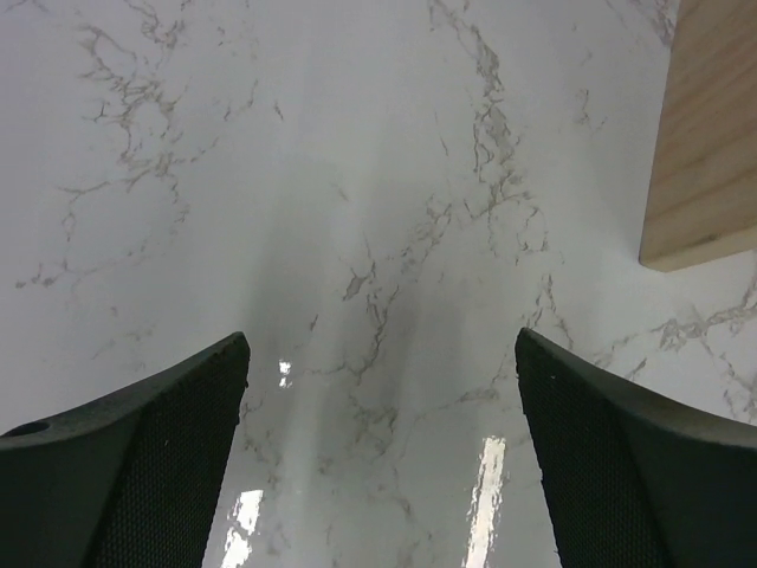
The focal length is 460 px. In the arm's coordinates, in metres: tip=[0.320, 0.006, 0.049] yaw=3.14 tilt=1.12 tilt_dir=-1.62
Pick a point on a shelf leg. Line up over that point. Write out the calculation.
Shelf leg: at (710, 142)
Where the gripper would land: (373, 353)
Offset right in the image ≈ 0.126 m
Offset up in the image ≈ 0.076 m
Image right, in the arm's axes = (cos(yaw), sin(yaw)) = (cos(3.14), sin(3.14)) = (-1.000, 0.002)
Image up, in the arm's axes = (-sin(yaw), cos(yaw)) = (-0.002, -1.000)
Move = offset right * image right + offset up * image up = 0.126 * (-1.000, 0.002) + 0.076 * (-0.002, -1.000) = (-0.126, -0.076) m
Target = tip + move = (0.320, 0.006) + (-0.126, -0.076) = (0.194, -0.070) m
Length of the move = sqrt((-0.126)^2 + (-0.076)^2) = 0.147 m
Already lined up (within 0.02 m)? 0.147 >= 0.02, so no
